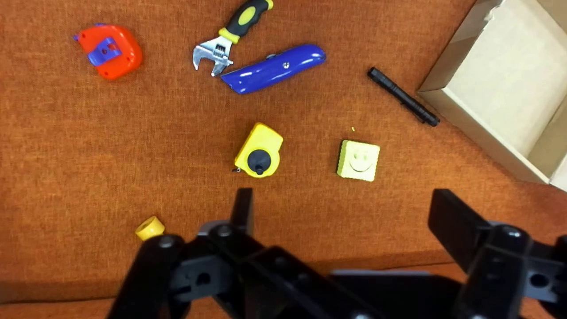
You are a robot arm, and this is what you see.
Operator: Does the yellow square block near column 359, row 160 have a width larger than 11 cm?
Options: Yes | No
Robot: No
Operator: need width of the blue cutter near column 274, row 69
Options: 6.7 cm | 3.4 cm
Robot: 3.4 cm
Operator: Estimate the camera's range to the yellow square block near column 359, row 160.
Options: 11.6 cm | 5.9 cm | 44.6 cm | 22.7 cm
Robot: 44.6 cm
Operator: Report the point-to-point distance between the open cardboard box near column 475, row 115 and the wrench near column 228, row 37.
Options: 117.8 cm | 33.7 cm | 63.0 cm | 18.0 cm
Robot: 33.7 cm
